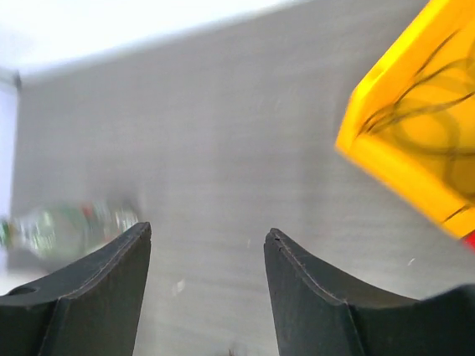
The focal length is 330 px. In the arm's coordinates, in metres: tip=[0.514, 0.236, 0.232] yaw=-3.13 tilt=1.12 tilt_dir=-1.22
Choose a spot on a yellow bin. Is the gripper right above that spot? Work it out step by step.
Yellow bin: pixel (409, 130)
Where the gripper would land: (328, 238)
Error right in the image: about 0.074 m
Error up in the image: about 0.092 m
Image right, in the arm's axes = (cos(yaw), sin(yaw)) = (cos(-3.13), sin(-3.13)) = (-1.000, -0.012)
Image up, in the arm's axes = (-sin(yaw), cos(yaw)) = (0.012, -1.000)
Move = error right * image right + error up * image up = 0.074 * (-1.000, -0.012) + 0.092 * (0.012, -1.000) = (-0.073, -0.093) m
New position = tip + move = (0.514, 0.236) + (-0.073, -0.093) = (0.441, 0.143) m
Distance to move = sqrt((-0.073)^2 + (-0.093)^2) = 0.118 m
Lined up (within 0.02 m)? 0.118 >= 0.02, so no
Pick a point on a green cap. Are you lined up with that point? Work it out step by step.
Green cap: pixel (2, 226)
Where the gripper would land: (328, 238)
Error right in the image: about -0.260 m
Error up in the image: about 0.009 m
Image right, in the arm's axes = (cos(yaw), sin(yaw)) = (cos(-3.13), sin(-3.13)) = (-1.000, -0.012)
Image up, in the arm's axes = (-sin(yaw), cos(yaw)) = (0.012, -1.000)
Move = error right * image right + error up * image up = -0.260 * (-1.000, -0.012) + 0.009 * (0.012, -1.000) = (0.260, -0.006) m
New position = tip + move = (0.514, 0.236) + (0.260, -0.006) = (0.774, 0.230) m
Distance to move = sqrt(0.260^2 + (-0.006)^2) = 0.260 m
Lined up (within 0.02 m)? 0.260 >= 0.02, so no
